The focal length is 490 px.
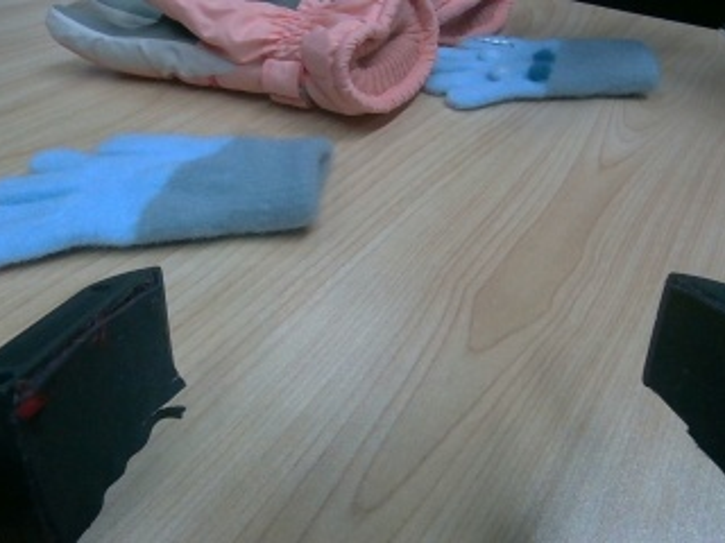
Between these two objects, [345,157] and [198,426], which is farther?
[345,157]

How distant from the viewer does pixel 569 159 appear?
22.7 cm

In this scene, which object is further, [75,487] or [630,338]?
[630,338]

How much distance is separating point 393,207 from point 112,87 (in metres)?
0.19

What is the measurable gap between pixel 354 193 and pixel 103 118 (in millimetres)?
145

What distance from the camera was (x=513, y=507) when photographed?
0.12 meters

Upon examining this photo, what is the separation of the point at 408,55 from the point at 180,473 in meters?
0.23

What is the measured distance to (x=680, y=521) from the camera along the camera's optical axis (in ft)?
0.38

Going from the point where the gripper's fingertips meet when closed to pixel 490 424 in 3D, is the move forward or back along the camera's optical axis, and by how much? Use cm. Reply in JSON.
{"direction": "forward", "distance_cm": 2.0}

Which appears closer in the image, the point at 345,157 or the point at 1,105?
the point at 345,157

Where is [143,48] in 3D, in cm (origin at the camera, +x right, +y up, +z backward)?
(-11.5, 11.8, -25.6)

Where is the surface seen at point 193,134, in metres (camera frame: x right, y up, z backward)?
(-0.083, 0.067, -0.240)

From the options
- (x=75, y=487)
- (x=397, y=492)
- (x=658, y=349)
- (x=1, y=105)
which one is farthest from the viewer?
(x=1, y=105)

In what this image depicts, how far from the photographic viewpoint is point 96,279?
16.9cm

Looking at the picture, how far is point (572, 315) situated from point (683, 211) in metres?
0.09

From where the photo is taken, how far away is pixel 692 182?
0.711 feet

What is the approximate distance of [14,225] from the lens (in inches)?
6.92

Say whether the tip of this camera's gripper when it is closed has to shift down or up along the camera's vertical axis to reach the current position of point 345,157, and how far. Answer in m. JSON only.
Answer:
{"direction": "up", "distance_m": 0.059}

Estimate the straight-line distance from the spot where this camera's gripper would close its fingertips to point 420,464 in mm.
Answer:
44

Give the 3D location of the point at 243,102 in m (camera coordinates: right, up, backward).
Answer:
(-0.064, 0.091, -0.263)

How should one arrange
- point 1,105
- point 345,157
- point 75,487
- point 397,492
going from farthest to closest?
point 1,105 → point 345,157 → point 397,492 → point 75,487

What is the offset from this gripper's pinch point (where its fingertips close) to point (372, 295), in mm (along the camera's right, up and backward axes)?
(-7, -1, -53)

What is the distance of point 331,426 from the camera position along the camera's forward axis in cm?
13.1

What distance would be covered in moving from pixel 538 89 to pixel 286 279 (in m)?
0.18

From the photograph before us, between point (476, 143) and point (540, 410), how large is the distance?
0.14m

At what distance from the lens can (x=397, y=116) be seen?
0.25 meters

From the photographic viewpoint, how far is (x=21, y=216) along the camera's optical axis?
7.13 inches
